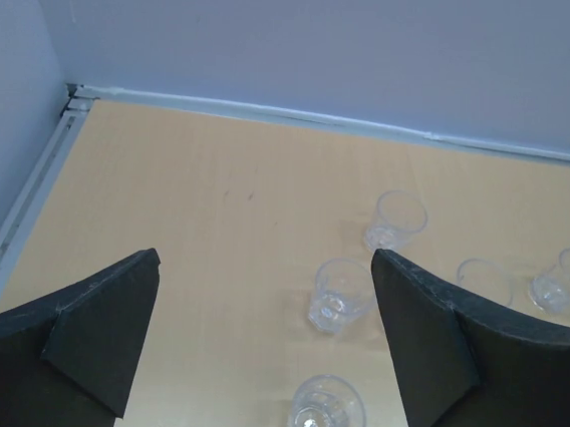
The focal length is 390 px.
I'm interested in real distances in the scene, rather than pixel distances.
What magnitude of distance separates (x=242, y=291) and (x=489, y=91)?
508mm

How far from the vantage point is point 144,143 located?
0.561 m

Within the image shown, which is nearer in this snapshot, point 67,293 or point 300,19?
point 67,293

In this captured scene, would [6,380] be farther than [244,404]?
No

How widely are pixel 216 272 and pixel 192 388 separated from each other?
0.129 meters

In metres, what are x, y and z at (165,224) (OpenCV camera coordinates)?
(-0.149, 0.013, 0.484)

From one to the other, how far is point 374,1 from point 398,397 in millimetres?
488

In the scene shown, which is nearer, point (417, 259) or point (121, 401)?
point (121, 401)

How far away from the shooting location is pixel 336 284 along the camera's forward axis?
46.7 centimetres

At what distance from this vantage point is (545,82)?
61.7cm

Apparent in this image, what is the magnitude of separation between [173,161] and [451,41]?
0.434 metres

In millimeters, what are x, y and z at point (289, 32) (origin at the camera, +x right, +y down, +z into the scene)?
(6, -258, 557)

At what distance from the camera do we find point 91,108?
586 mm

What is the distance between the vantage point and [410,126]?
691 mm

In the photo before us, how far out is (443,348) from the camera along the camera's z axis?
8.9 centimetres

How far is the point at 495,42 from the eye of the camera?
0.564 meters

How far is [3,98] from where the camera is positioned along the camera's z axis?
471 mm
